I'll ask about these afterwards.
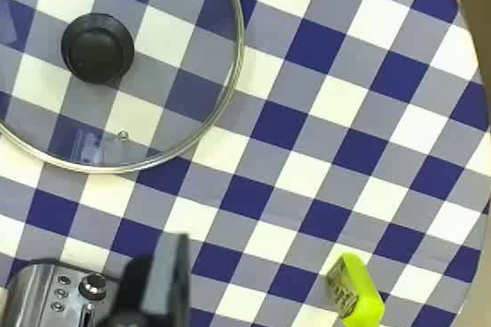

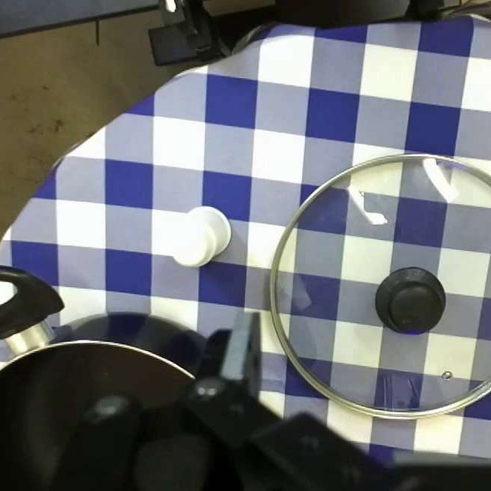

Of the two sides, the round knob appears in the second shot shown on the right.
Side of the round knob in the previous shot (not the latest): left.
